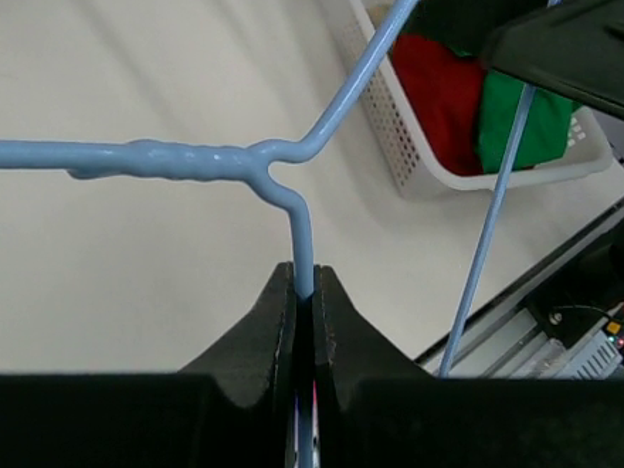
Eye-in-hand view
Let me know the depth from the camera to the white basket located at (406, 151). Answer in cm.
56.5 cm
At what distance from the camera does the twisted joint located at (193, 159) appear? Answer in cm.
10.2 cm
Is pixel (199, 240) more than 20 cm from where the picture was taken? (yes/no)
yes
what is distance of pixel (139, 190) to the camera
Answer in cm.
50.4 cm
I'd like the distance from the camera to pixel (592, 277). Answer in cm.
61.1 cm
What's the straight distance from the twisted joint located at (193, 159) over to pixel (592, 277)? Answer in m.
0.611 m
